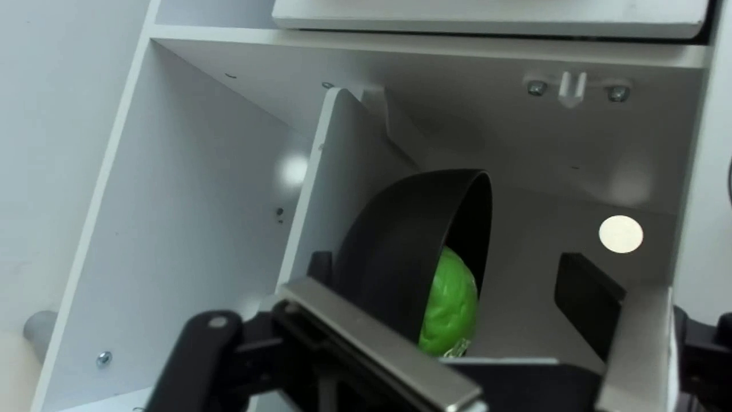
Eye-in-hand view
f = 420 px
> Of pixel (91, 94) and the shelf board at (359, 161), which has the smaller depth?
shelf board at (359, 161)
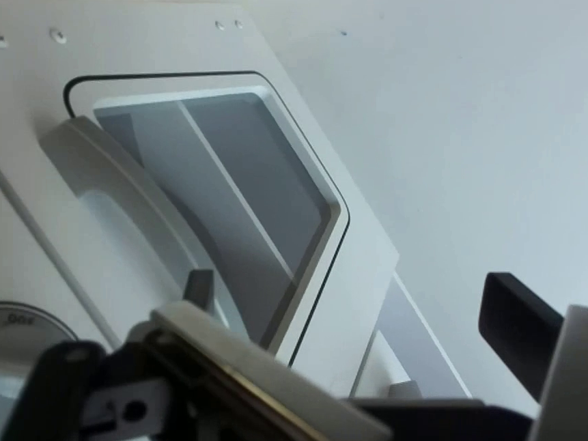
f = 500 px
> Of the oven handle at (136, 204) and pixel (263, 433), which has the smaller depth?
pixel (263, 433)
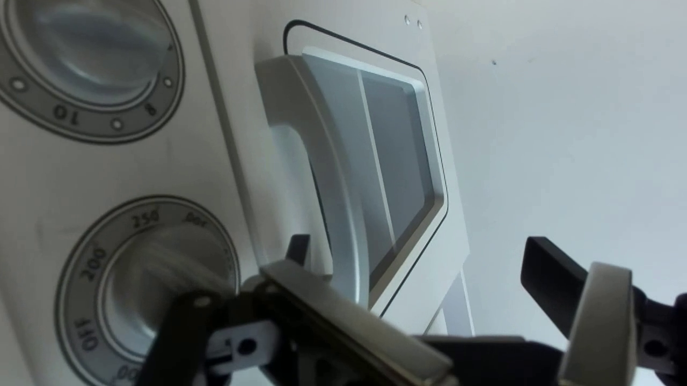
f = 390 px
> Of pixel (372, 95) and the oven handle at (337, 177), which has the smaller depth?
oven handle at (337, 177)
